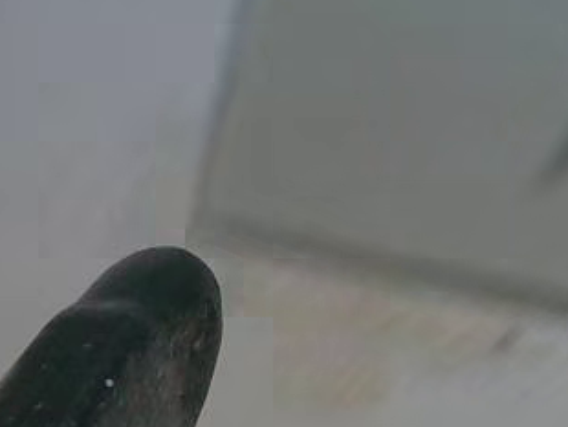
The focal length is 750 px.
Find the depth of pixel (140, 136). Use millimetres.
185

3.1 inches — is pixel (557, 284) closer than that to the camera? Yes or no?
No.

